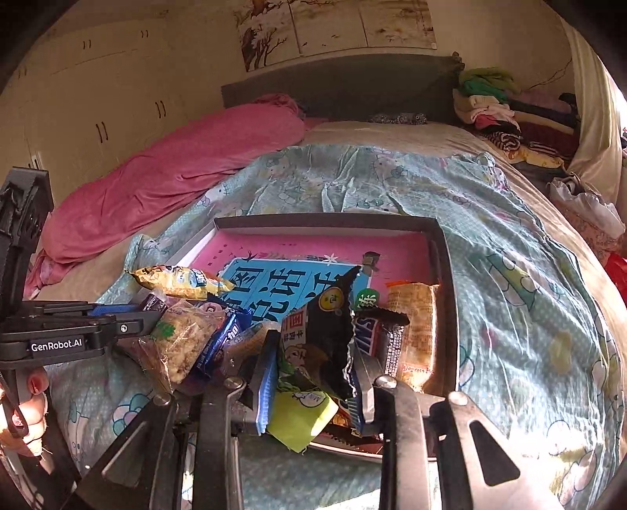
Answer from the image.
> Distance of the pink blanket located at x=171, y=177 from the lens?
550 mm
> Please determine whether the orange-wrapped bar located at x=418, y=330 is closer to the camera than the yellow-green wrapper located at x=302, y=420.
No
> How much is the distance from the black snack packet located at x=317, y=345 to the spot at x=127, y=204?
667 mm
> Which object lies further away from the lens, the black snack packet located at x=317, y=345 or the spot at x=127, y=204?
The spot at x=127, y=204
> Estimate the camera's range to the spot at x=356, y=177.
459 mm
